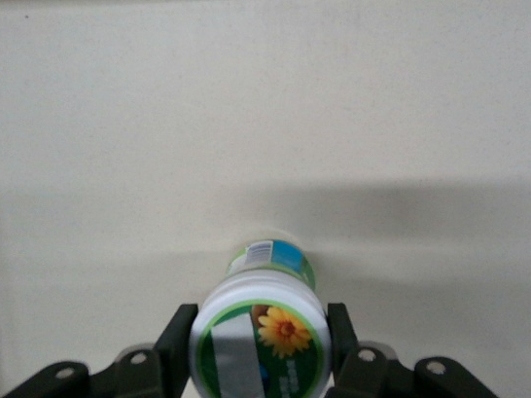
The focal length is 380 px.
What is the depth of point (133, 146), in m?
0.213
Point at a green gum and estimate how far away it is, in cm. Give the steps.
Location: (259, 348)
Edge pixels: (191, 330), (328, 330)
Size in the image = 328 - 191 = 137 px
Actual size: about 4.8 cm
Depth = focal length * actual size / size in the image = 380 * 4.8 / 137 = 13.3 cm
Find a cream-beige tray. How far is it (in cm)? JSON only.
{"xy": [265, 100], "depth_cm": 20.4}
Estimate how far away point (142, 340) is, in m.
0.232
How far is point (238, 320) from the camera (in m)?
0.129
